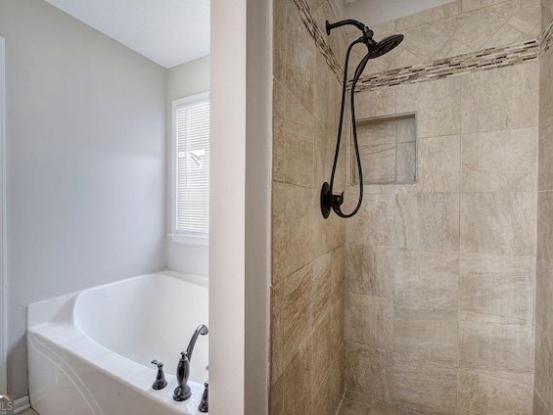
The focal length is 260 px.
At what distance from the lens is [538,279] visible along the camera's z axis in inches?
50.8

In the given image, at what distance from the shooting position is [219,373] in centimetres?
71

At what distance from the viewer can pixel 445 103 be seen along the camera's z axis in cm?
144

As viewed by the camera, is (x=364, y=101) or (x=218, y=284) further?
(x=364, y=101)

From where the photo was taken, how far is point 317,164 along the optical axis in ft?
3.77

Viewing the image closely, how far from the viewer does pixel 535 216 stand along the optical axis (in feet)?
4.30

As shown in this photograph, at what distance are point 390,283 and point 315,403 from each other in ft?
2.48

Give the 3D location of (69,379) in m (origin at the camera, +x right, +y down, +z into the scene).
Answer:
(-1.07, 0.89, 1.31)

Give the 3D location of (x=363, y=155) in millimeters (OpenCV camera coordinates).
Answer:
(550, -334, 1705)

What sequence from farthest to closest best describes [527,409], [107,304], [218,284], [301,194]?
[107,304] → [527,409] → [301,194] → [218,284]

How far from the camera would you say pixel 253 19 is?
27.0 inches

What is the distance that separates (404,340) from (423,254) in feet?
1.64

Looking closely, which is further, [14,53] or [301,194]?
[14,53]

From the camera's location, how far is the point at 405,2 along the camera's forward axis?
4.99ft

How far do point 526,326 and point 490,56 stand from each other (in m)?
1.34

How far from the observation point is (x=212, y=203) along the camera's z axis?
0.71 metres

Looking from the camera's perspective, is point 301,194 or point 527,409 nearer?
point 301,194

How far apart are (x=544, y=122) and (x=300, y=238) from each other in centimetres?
124

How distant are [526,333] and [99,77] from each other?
313 centimetres

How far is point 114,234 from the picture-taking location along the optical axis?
2.12 meters

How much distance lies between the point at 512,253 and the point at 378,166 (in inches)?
30.8

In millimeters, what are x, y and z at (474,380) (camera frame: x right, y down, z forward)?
(1023, 898, 1417)

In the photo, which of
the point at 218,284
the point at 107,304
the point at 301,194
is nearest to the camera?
the point at 218,284
